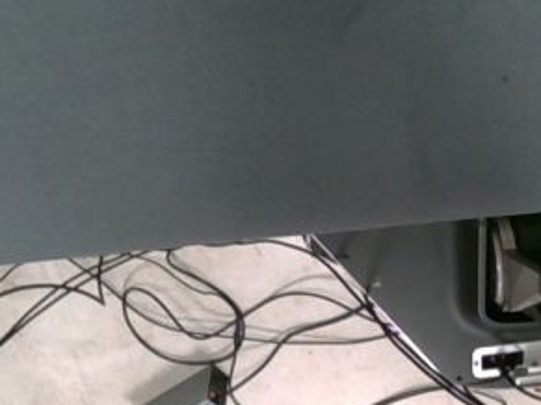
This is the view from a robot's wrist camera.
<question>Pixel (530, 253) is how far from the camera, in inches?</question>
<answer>31.3 in.</answer>
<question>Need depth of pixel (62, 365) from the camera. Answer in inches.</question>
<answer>55.4 in.</answer>
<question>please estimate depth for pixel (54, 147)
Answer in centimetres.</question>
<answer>20.7 cm.</answer>
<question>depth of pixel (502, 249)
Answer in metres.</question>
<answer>0.817 m.</answer>
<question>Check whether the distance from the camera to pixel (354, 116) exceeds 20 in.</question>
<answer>No.</answer>
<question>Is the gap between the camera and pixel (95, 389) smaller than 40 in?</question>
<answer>No.</answer>
